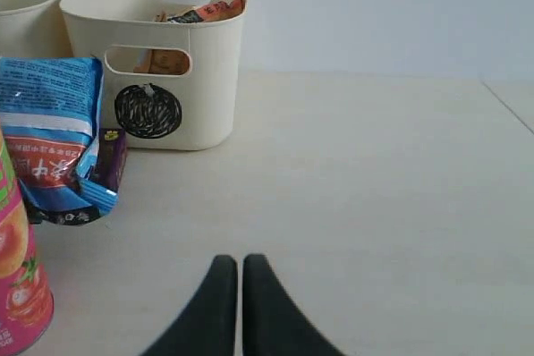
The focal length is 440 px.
To line the gripper up with the purple carton near [112, 158], it needs to move 5 inches to the left.
The z-distance from the camera to the purple carton near [112, 158] is 16 inches.
